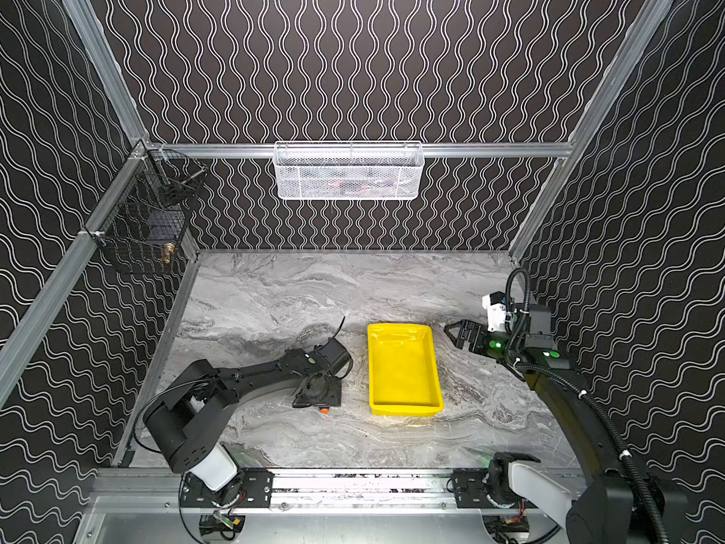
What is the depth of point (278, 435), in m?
0.838
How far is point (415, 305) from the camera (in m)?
1.096
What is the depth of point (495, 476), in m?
0.675
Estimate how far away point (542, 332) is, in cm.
62.9
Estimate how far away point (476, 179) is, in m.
1.049
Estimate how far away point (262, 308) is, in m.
1.075
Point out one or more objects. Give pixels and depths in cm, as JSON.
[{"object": "aluminium base rail", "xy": [320, 497], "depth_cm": 75.1}, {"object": "yellow plastic bin", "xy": [405, 378], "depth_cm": 90.5}]
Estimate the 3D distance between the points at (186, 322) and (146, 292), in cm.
14.1
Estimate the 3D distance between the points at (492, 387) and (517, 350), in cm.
33.5
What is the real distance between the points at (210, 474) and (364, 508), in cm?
36.2
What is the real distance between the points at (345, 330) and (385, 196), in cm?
40.5
